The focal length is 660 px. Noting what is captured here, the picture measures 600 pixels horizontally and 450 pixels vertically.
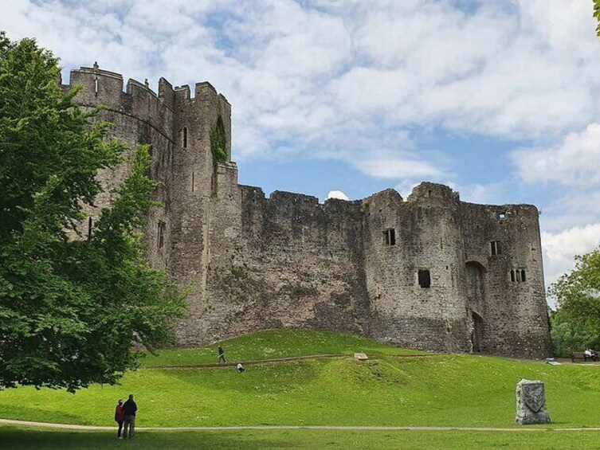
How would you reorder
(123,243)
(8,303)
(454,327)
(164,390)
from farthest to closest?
1. (454,327)
2. (164,390)
3. (123,243)
4. (8,303)

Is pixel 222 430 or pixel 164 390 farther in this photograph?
pixel 164 390

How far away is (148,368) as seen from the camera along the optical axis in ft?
107

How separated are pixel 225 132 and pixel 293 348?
54.0 ft

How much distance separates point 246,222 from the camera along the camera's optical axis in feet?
152

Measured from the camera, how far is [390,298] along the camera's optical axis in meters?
47.8

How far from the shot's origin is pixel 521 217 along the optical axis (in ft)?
180

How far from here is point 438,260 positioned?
47612mm

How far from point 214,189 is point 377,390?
19084mm

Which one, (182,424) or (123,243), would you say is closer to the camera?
(123,243)

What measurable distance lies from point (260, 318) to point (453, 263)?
14.7 metres

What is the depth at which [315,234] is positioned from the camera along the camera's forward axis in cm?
4944

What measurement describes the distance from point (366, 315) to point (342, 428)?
86.0 ft

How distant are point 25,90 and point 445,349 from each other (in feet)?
115

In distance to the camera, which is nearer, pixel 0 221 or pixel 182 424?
pixel 0 221

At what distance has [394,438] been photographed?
19068 millimetres

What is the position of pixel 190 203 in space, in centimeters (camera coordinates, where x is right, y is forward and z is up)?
(-729, 4342, 143)

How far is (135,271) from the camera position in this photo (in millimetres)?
21068

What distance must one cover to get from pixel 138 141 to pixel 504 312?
31664 millimetres

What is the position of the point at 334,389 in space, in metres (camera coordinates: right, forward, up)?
(1.67, 31.94, -8.00)

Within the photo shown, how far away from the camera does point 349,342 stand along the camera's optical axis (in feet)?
148

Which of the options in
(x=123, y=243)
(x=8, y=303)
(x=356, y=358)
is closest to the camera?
(x=8, y=303)

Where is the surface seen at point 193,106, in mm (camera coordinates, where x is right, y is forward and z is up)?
(-7352, 45111, 8174)
